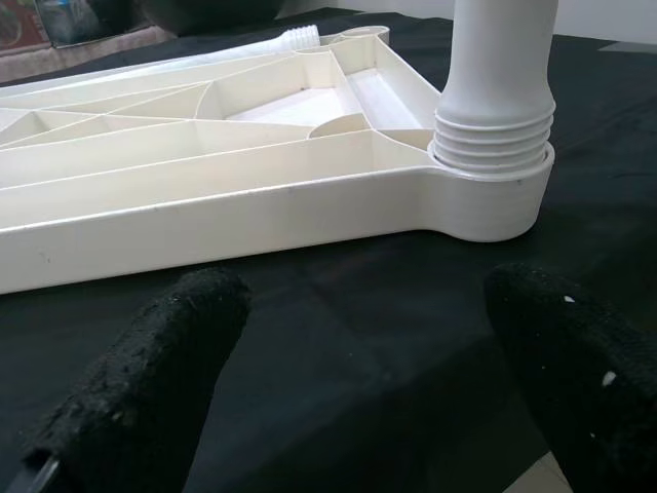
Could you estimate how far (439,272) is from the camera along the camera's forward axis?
0.160 m

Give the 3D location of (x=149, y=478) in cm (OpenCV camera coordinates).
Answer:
(-2.6, 3.4, 6.1)

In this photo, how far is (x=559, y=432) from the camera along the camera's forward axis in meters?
0.074

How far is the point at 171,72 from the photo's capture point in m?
0.320

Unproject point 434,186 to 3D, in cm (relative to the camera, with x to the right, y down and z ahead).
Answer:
(3.8, -2.2, 14.9)

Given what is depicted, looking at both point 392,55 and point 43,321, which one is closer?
point 43,321

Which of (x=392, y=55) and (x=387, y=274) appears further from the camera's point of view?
(x=392, y=55)

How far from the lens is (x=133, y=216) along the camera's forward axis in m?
0.153

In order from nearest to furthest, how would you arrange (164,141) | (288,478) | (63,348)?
(288,478)
(63,348)
(164,141)

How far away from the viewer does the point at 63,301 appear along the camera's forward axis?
0.176 m

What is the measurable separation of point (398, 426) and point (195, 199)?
4.07 inches

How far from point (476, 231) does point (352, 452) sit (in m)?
0.084

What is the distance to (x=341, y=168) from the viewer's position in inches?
7.18

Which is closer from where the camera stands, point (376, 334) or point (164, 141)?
point (376, 334)

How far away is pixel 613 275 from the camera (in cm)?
16.0

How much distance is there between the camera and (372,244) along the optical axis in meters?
0.176

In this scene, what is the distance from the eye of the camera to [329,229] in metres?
0.163

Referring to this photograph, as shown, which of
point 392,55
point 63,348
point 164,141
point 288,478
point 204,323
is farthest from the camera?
point 392,55

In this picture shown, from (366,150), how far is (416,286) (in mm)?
62

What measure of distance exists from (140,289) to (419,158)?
0.412 ft

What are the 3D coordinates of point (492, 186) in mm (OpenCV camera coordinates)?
(53, -20, 135)

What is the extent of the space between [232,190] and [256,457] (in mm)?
112

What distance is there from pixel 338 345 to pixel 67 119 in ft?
0.815
